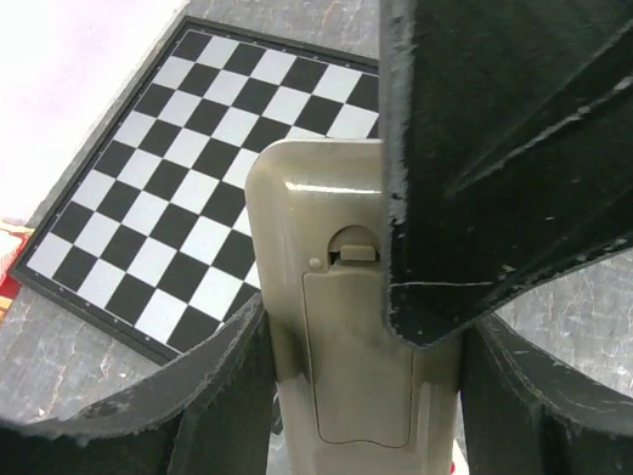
Between point [417, 414] and point [367, 128], the nearer to the camera turns out to be point [417, 414].
The depth of point [73, 329] is 19.4 inches.
Along the camera's viewing axis, point [408, 116] is 2.9 inches out.
